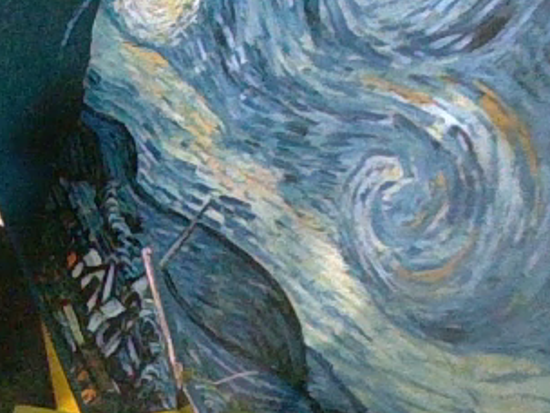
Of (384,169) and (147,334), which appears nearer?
(384,169)

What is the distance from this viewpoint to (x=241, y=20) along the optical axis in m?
0.106

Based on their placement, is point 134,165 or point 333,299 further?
point 134,165

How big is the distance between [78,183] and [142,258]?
2.3cm

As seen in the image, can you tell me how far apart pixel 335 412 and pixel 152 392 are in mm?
41

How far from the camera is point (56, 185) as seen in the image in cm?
13.7

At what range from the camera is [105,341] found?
127 mm

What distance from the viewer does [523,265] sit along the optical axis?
79 millimetres

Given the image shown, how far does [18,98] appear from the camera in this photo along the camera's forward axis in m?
0.144

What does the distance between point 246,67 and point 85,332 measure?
0.060 meters

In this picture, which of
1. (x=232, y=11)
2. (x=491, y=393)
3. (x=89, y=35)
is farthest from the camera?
(x=89, y=35)

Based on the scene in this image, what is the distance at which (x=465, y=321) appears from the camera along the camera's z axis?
82 mm

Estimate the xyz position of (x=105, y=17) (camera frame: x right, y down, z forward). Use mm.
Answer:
(-31, -35, 126)

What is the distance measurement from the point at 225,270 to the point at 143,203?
0.023 metres

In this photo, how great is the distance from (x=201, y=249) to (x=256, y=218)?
0.040ft

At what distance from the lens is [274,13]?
0.335ft

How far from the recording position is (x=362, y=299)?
9.1cm

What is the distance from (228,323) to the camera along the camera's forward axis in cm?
10.4

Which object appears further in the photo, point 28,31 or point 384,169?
point 28,31

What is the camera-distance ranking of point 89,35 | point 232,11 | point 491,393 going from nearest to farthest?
point 491,393, point 232,11, point 89,35

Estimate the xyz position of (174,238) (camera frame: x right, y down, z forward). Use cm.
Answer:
(-1.6, 0.5, 11.4)

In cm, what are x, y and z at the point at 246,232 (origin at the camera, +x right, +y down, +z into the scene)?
(-0.4, 0.4, 10.3)
